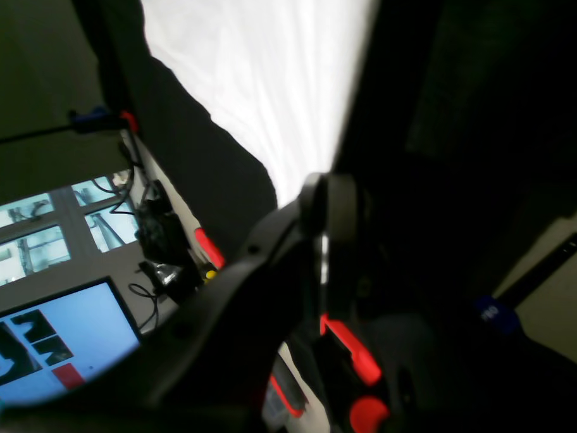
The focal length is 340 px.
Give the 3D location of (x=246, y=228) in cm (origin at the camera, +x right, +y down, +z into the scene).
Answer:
(-3.6, 1.1, 31.8)

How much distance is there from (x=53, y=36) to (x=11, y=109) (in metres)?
0.146

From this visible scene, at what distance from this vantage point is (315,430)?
1.299 ft

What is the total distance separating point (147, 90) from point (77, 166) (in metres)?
0.431

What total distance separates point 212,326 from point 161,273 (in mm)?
626

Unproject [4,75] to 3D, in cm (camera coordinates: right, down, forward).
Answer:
(-46.1, -23.1, 62.8)

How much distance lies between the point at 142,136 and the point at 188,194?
20.7cm

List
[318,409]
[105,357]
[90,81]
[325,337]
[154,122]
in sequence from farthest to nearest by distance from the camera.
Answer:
1. [105,357]
2. [90,81]
3. [154,122]
4. [318,409]
5. [325,337]

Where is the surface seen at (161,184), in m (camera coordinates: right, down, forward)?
(-0.230, -0.058, 0.672)

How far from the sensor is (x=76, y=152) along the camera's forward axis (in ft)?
2.494

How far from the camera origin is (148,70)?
405 mm

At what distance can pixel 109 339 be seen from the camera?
950 millimetres

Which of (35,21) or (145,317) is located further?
(145,317)

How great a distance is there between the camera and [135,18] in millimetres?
369

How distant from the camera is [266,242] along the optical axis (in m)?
0.088

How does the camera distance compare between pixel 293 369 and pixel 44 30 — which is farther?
pixel 44 30

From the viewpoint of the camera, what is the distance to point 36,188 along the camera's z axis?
765 millimetres

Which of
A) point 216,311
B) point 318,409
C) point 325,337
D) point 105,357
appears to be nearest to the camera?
point 216,311

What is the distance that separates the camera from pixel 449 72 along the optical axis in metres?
0.102

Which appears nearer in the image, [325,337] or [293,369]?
[325,337]

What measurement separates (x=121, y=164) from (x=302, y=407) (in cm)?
67.8

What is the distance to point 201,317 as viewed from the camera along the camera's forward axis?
6.8cm

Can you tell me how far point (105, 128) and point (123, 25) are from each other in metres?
0.273
